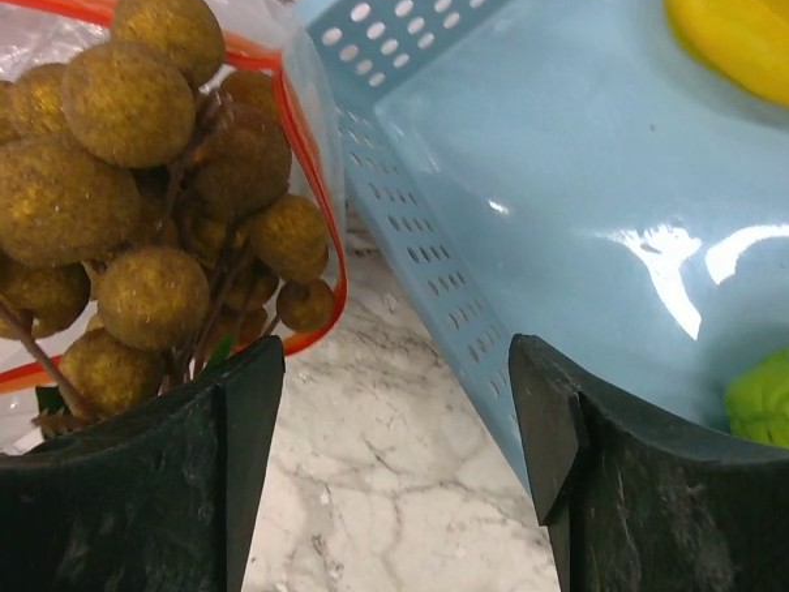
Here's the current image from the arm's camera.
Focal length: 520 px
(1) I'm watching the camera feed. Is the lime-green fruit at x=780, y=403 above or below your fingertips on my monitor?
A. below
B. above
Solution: A.
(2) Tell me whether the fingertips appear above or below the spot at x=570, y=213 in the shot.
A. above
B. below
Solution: B.
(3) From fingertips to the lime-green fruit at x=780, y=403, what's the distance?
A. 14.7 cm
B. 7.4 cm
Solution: A.
